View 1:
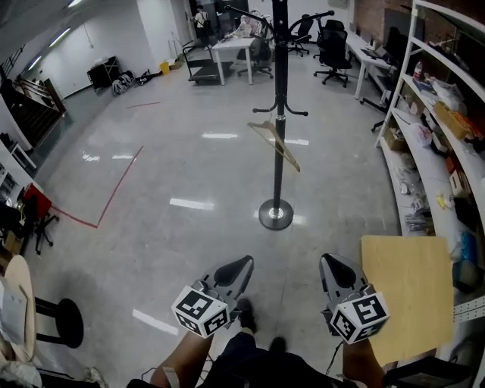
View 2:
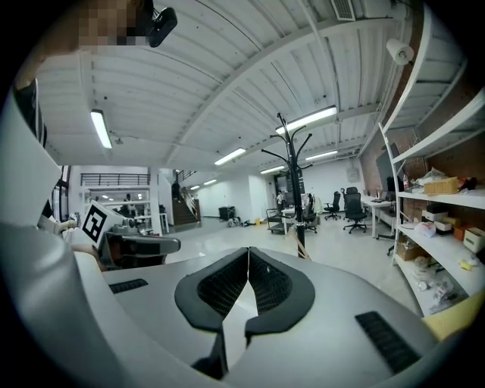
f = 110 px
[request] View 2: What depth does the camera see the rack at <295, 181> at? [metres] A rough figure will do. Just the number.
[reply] 0.7
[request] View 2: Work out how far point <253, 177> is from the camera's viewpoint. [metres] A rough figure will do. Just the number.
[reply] 5.4
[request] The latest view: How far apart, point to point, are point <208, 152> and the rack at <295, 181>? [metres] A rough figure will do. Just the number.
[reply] 3.5
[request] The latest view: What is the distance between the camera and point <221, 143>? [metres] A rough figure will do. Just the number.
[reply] 3.1
